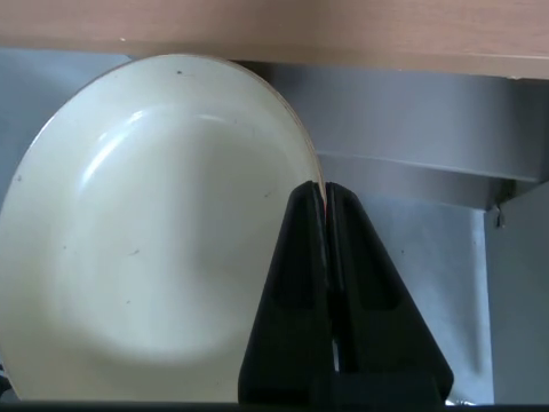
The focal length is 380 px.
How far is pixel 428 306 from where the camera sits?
2.814 feet

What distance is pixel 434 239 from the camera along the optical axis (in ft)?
2.826

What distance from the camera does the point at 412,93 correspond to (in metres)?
0.533

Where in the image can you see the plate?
(148, 218)

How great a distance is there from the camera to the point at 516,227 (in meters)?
0.566

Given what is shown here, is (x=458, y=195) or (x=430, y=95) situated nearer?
(x=430, y=95)

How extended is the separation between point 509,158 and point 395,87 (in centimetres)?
18.5

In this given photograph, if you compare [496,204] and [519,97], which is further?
[496,204]

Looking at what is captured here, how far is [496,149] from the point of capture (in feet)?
1.613

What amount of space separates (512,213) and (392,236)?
0.330 m

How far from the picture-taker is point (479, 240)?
2.714ft

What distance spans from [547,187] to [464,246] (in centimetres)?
40.8

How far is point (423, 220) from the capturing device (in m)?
0.872

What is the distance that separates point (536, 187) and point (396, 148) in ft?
0.649

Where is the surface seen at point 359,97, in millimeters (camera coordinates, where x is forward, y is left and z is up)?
(557, -128, 162)

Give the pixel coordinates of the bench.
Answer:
[389,28]

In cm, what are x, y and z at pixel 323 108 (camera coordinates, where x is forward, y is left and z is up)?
(57.6, -7.5, 15.1)

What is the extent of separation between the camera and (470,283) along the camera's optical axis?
32.72 inches

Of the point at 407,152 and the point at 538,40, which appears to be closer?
the point at 538,40
